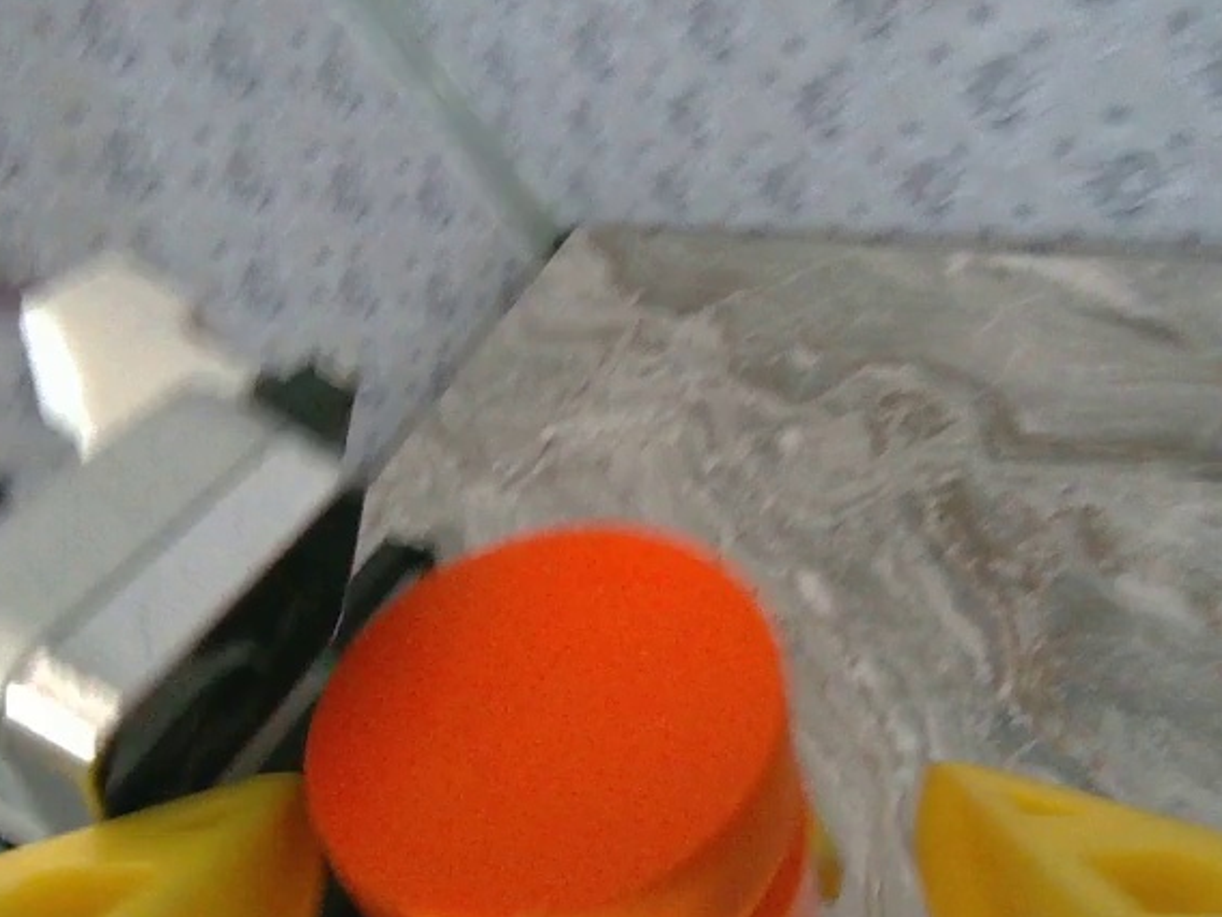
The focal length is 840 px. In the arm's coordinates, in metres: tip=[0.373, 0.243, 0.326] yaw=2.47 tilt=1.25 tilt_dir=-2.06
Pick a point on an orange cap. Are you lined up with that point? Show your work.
Orange cap: at (553, 782)
Spot straight below the gripper: (617, 810)
Error right in the picture ~ 0.006 m, ignoring height (the point only appears left of the landing spot because of the viewpoint)
Error up in the picture ~ -0.007 m, ignoring height (the point only appears above the landing spot because of the viewpoint)
Picture right, in the arm's axes = (cos(yaw), sin(yaw)) = (cos(2.47), sin(2.47)) = (-0.783, 0.622)
Picture up, in the arm's axes = (-sin(yaw), cos(yaw)) = (-0.622, -0.783)
Move = error right * picture right + error up * picture up = 0.006 * (-0.783, 0.622) + (-0.007) * (-0.622, -0.783) = (0.000, 0.009) m
New position = tip + move = (0.373, 0.243) + (0.000, 0.009) = (0.373, 0.252) m
Distance to move = sqrt(0.000**2 + 0.009**2) = 0.009 m
Lined up (within 0.02 m)? 0.009 < 0.02, so yes
